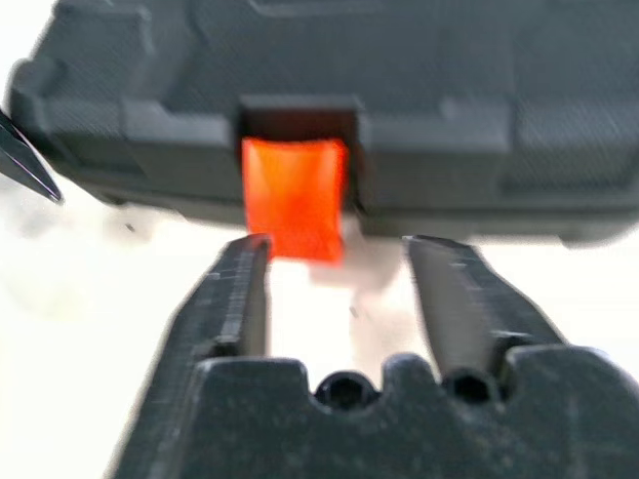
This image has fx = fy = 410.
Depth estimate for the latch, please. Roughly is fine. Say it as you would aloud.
twelve centimetres
